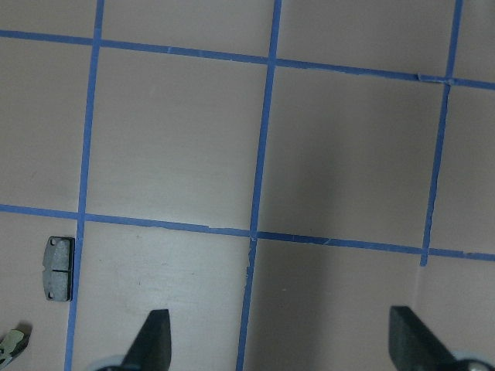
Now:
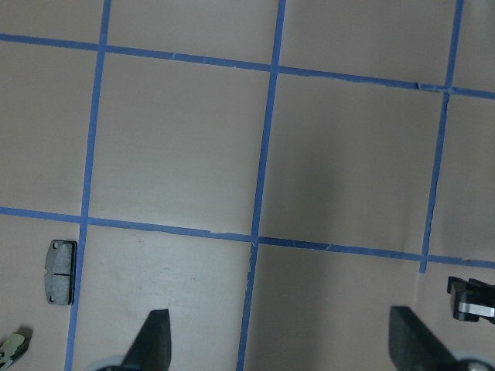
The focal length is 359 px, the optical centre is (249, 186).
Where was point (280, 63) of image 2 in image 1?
[277, 56]
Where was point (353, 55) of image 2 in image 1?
[352, 46]
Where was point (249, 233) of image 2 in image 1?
[248, 228]
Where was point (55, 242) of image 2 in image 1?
[52, 238]
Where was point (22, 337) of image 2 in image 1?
[22, 333]
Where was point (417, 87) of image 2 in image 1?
[417, 79]
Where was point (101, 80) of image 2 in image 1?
[97, 75]
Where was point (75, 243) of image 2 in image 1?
[73, 239]
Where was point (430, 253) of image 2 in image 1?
[431, 246]
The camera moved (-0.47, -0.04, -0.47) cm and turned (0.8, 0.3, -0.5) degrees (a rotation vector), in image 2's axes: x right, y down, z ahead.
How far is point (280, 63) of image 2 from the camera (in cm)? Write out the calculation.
Match in image 1: (277, 56)
Lens distortion: small
With the camera's turn undone = (277, 56) rotated by (-0.8, -0.3, 0.5) degrees = (276, 62)
Parallax in x = 276 - 280 = -4 px, too small to triangulate
Estimated depth ≈ 49.8 cm
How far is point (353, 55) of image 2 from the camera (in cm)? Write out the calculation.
Match in image 1: (352, 46)
Lens distortion: small
With the camera's turn undone = (352, 46) rotated by (-0.8, -0.3, 0.5) degrees = (351, 53)
Parallax in x = 351 - 353 = -2 px, too small to triangulate
Estimated depth ≈ 49.9 cm
